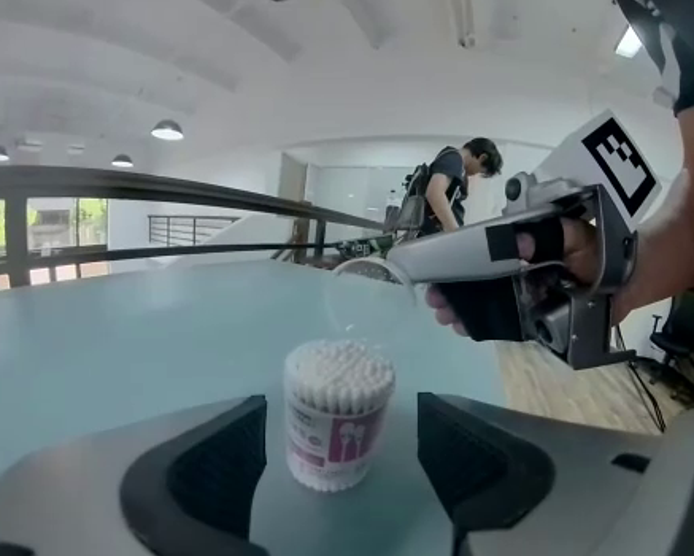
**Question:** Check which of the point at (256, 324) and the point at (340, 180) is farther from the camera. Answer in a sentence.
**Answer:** My answer is the point at (340, 180).

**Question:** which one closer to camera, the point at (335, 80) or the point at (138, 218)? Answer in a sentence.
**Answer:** The nearer one is the point at (335, 80).

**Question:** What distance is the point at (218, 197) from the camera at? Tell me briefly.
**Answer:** Somewhere near 2.6 ft.

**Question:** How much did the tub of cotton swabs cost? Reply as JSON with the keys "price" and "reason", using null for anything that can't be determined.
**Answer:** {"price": null, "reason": "The photo does not show what the tub of cotton swabs cost."}

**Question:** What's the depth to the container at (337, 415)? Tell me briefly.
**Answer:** 0.3 ft, roughly.

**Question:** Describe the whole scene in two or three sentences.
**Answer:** A clear tub of white cotton swabs with a pink and white label stands on a pale blue-green tabletop, between the dark jaws of a gripper. On the right, a hand holds a grey gripper device with a black and white square marker attached, near a round clear lid. In the background, a dark-haired person looks down in a bright white room with railings and hanging lamps.

